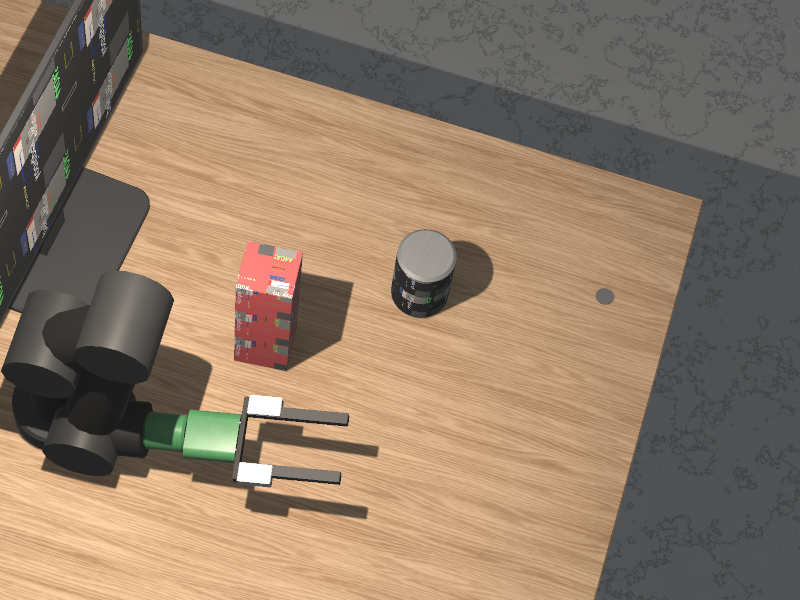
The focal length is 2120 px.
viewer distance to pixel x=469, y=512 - 8.5 ft
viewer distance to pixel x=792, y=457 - 12.0 ft
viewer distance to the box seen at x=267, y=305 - 8.2 ft
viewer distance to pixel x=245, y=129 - 9.2 ft
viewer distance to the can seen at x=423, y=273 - 8.6 ft
